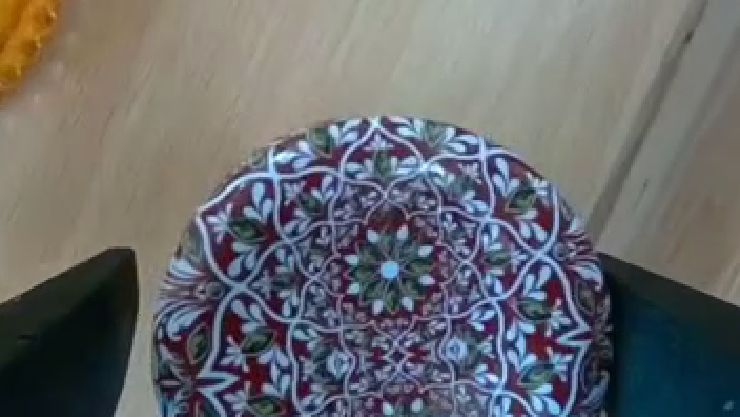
Query: I need to know whether the round holder located at (x=385, y=348) is less than 40 millimeters from the hand's fingertips.
Result: yes
